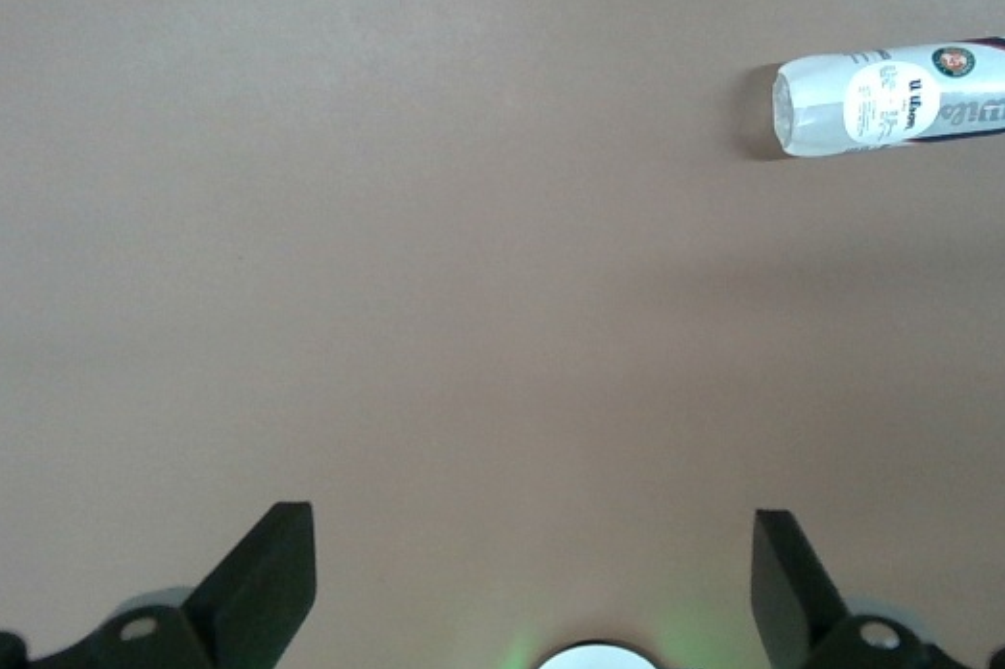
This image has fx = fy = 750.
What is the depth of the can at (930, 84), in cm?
54.7
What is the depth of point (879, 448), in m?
0.682
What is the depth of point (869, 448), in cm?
68.1
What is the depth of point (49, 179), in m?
0.614
